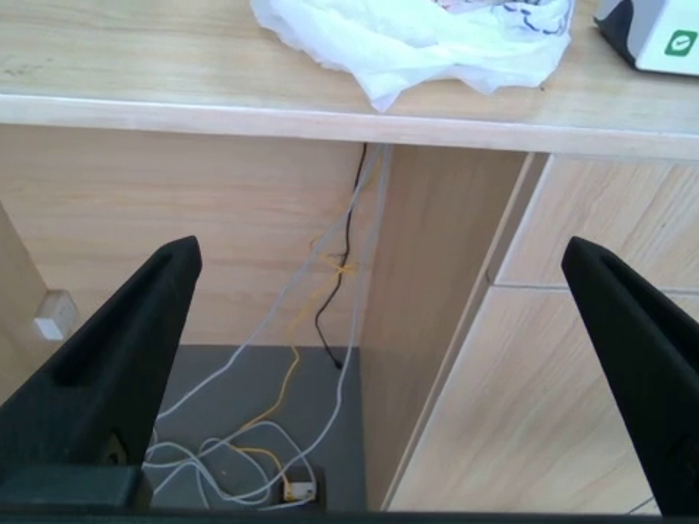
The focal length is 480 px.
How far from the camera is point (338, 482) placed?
1047mm

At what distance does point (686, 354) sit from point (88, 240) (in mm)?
1089

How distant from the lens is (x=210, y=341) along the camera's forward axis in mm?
1245

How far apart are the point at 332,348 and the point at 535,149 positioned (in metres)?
1.00

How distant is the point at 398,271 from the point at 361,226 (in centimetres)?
21.6

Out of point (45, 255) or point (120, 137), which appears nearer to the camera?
point (120, 137)

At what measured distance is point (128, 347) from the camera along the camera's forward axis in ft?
0.30

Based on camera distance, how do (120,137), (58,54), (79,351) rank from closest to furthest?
(79,351)
(58,54)
(120,137)

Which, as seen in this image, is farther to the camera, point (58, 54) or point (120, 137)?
point (120, 137)

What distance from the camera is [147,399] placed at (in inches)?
3.85

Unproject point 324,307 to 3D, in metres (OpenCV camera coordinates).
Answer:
(-0.059, 0.114, 1.140)

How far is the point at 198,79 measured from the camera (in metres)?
0.31

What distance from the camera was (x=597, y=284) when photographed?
119 millimetres

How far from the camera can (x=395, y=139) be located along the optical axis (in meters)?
0.30

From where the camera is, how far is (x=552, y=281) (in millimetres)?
419

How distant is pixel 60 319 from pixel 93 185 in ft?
1.24

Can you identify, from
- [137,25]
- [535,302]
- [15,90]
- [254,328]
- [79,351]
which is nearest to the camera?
[79,351]

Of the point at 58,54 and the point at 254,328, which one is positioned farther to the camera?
the point at 254,328

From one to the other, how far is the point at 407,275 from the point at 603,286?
0.59 m

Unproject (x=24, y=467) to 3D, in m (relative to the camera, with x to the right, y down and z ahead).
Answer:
(-0.045, 0.029, 0.065)

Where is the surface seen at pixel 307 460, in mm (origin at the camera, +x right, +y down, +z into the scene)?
(-92, 453, 1068)

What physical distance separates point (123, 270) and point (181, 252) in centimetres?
104.5

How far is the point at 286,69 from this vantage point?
328 millimetres
